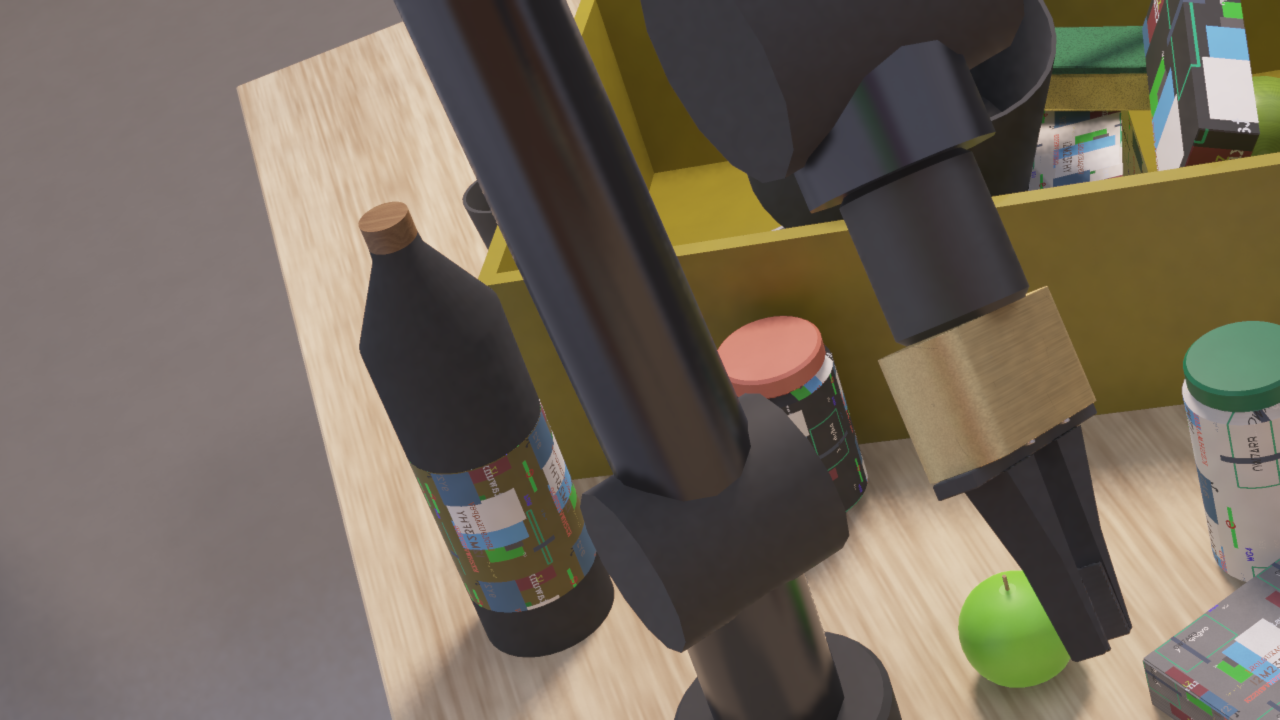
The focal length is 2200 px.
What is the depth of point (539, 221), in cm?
106.0
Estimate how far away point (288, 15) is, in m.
3.892
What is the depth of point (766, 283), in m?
1.401
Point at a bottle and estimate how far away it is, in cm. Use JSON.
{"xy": [478, 443], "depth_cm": 129.6}
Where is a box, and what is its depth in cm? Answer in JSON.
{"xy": [1199, 82], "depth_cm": 133.8}
